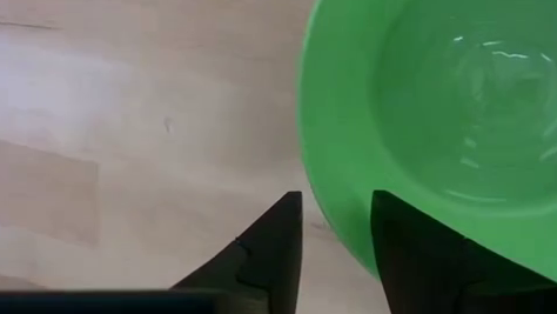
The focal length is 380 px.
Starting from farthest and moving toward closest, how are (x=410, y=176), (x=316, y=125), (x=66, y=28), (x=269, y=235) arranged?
(x=66, y=28), (x=410, y=176), (x=316, y=125), (x=269, y=235)

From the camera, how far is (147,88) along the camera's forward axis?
15.5cm

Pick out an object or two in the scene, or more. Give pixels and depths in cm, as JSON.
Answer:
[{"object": "bright green plastic bowl", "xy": [509, 92], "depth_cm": 11.8}]

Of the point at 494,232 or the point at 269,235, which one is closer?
the point at 269,235

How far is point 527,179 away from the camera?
0.123 meters

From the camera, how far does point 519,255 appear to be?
11.5cm

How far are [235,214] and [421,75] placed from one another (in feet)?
0.299

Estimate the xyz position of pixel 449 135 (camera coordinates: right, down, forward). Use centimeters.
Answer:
(5.8, -0.7, 12.5)

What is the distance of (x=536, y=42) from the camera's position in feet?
0.367

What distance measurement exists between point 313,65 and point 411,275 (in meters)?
0.057

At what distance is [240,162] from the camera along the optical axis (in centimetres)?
15.4

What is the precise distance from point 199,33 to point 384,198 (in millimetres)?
92

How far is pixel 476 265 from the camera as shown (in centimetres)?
6.4

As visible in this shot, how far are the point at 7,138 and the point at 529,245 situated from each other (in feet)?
0.699

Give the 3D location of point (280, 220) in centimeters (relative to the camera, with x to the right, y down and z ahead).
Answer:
(0.1, 1.4, 8.5)

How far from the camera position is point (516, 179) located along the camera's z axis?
0.124 meters

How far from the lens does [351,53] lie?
112mm

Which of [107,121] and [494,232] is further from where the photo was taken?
[107,121]
